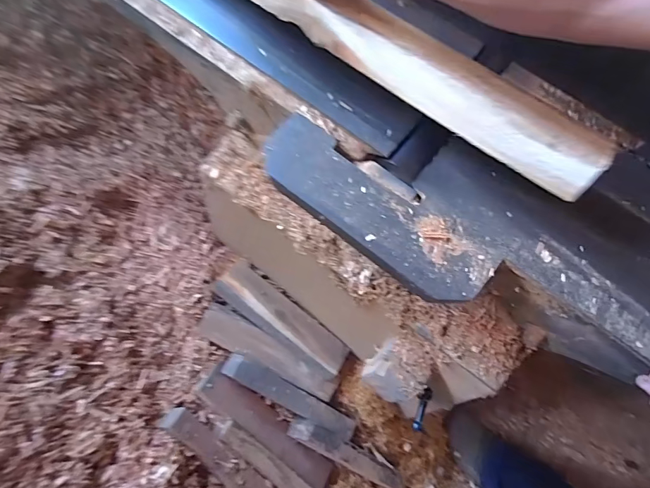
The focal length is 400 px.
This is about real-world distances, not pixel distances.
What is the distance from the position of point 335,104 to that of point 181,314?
50.0 cm

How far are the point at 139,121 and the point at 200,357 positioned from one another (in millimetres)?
532

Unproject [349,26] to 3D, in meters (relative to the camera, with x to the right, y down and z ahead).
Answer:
(0.023, -0.202, 0.373)

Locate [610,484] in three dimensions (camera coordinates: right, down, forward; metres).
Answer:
(0.752, 0.633, 1.055)

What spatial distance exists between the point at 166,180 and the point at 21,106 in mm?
281

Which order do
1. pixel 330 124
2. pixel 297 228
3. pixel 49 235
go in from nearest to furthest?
pixel 330 124 → pixel 297 228 → pixel 49 235

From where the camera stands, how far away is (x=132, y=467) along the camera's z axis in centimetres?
62.9

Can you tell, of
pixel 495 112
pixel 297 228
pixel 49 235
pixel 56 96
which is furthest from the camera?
pixel 56 96

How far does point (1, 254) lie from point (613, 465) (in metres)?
1.47

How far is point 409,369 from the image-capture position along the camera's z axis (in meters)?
0.54

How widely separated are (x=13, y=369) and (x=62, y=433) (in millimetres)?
116

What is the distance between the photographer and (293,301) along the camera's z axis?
76.1 centimetres

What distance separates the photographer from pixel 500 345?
1.542ft

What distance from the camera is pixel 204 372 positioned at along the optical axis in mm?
732

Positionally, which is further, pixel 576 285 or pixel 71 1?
pixel 71 1

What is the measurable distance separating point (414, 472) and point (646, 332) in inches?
28.43

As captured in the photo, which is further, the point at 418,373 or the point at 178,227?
the point at 178,227

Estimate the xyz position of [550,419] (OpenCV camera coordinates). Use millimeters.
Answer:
(634, 494, 1126)

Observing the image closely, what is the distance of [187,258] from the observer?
29.33 inches

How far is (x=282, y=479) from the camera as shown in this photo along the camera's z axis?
2.345ft

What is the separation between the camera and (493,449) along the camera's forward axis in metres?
1.02

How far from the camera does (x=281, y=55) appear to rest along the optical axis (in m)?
0.43

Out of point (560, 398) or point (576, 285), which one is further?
point (560, 398)
